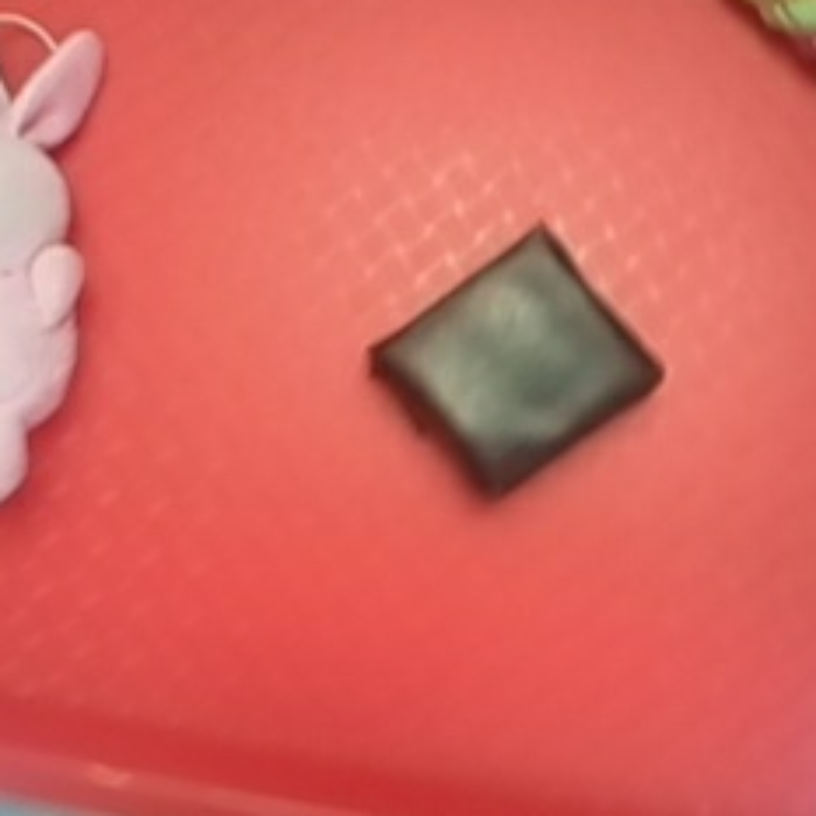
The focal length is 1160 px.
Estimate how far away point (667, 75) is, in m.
0.266
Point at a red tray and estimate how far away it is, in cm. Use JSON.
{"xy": [246, 621], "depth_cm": 25.6}
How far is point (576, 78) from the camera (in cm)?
26.6
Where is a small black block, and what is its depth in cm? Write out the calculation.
Pixel: (520, 358)
Edges: (437, 425), (600, 304)
Size in pixels = √((600 − 437)² + (425 − 304)²) = 203 px
Actual size ≈ 4.2 cm
Depth = focal length × actual size ÷ size in pixels = 1160 × 4.2 ÷ 203 = 24.0 cm
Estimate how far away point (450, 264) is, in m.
0.262
